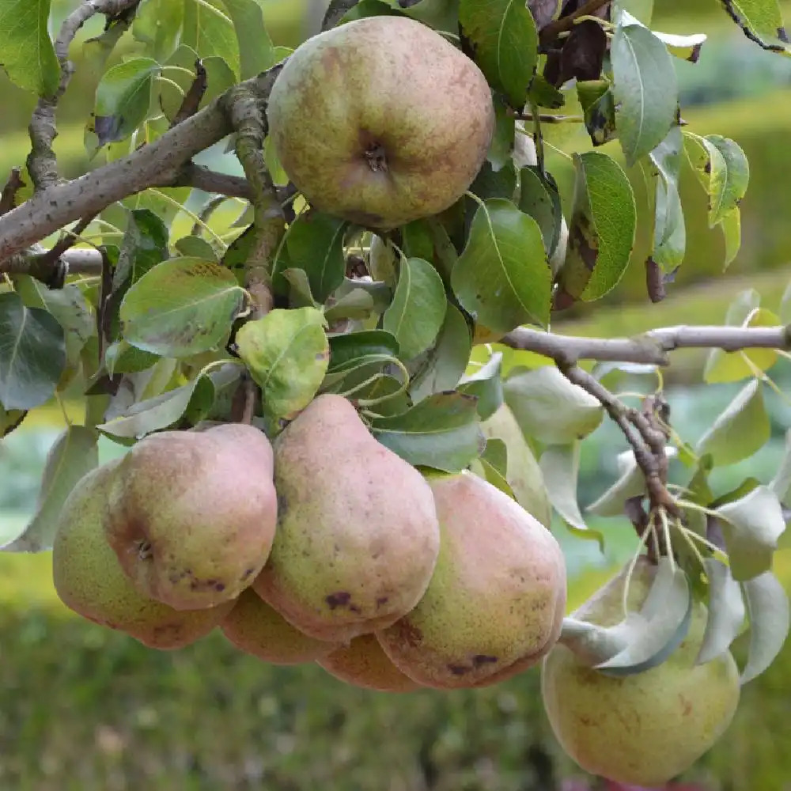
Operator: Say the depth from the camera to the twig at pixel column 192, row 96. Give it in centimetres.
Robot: 83.3
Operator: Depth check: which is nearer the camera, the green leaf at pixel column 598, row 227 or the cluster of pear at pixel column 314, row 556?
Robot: cluster of pear
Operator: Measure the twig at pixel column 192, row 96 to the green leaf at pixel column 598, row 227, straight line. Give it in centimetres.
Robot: 18.3
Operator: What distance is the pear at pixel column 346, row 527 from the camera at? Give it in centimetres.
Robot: 64.6
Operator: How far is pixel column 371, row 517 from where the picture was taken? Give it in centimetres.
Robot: 64.9
